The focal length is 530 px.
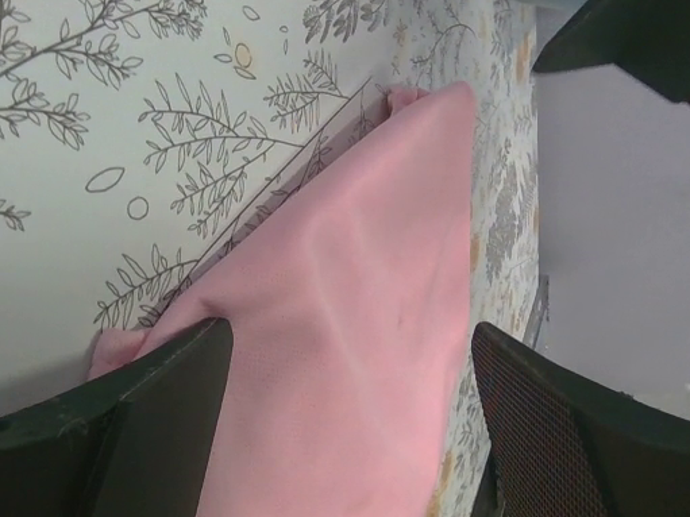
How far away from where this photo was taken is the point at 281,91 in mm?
183

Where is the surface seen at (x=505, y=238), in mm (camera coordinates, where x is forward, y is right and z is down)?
(542, 165, -21)

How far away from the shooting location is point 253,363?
6.12 inches

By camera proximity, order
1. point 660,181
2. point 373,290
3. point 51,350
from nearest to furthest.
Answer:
point 51,350
point 373,290
point 660,181

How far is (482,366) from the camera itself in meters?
0.13

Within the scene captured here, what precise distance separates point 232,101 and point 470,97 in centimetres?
14.0

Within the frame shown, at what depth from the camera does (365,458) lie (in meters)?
0.21

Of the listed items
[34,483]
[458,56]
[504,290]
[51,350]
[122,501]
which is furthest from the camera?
[504,290]

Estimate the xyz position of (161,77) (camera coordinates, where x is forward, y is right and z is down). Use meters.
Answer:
(0.136, -0.047, -0.046)

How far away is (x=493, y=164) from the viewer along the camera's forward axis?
0.47 metres

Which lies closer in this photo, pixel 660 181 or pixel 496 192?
pixel 496 192

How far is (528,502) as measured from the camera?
0.10m

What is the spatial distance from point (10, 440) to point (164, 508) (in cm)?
4.7

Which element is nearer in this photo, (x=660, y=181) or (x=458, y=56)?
(x=458, y=56)

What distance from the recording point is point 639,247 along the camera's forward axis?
753 millimetres

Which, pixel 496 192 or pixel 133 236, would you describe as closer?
pixel 133 236

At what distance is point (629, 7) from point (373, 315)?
0.580 feet

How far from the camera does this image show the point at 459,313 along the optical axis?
313 millimetres

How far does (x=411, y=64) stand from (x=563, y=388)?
23.0 cm

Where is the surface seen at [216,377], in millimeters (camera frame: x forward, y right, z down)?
(137, -33, 31)

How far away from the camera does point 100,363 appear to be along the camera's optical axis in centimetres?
12.3

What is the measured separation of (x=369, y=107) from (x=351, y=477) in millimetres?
159

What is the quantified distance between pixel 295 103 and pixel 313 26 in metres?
0.03
